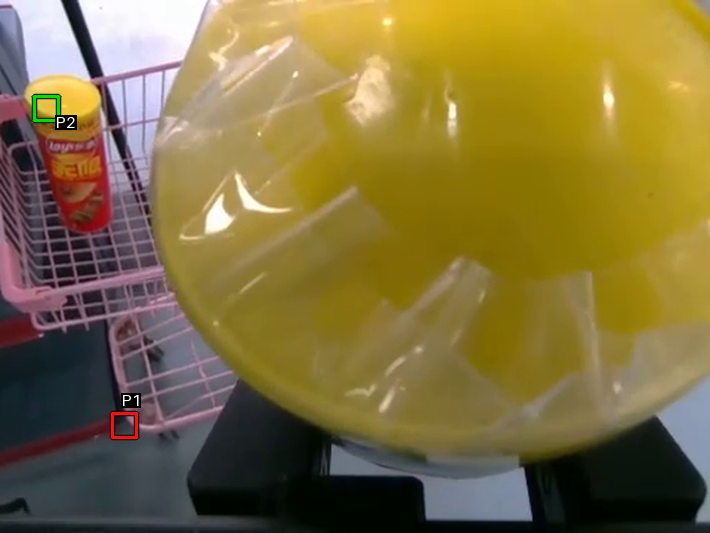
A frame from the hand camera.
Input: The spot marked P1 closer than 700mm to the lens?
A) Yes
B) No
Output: B) No
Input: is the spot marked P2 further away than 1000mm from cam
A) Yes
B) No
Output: B) No
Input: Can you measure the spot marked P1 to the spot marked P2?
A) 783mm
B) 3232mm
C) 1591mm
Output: A) 783mm
